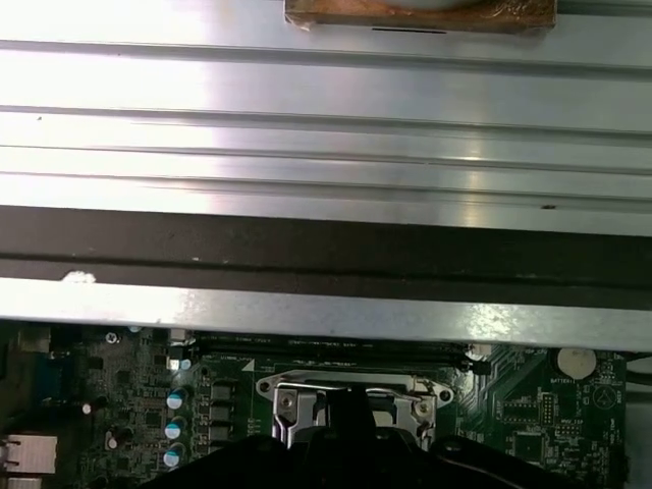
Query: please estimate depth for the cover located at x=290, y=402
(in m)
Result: 0.205 m
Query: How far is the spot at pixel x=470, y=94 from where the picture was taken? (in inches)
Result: 9.6 in
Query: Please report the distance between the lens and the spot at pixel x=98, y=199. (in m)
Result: 0.243 m
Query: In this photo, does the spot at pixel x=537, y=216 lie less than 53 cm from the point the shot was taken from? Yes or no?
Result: yes
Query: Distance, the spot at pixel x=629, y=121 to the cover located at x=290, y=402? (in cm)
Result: 26.0 cm
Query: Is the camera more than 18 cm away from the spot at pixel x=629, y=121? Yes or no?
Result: yes
